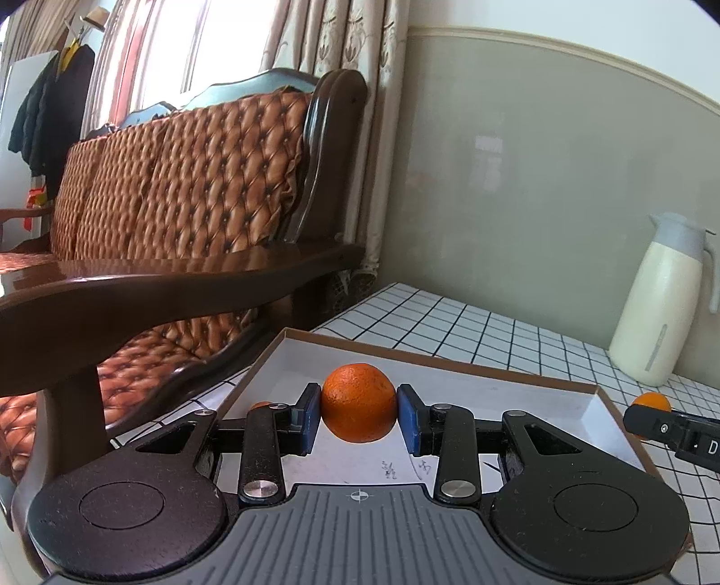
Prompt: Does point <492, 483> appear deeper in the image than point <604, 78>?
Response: no

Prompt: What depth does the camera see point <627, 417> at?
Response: about 158 mm

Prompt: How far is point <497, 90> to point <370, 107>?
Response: about 252 mm

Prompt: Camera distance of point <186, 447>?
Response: about 70 mm

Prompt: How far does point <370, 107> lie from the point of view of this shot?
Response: about 568 mm

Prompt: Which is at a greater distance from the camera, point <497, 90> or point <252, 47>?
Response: point <252, 47>

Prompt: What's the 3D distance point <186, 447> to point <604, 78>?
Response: about 758 mm

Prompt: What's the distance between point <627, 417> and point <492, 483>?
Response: about 110 mm

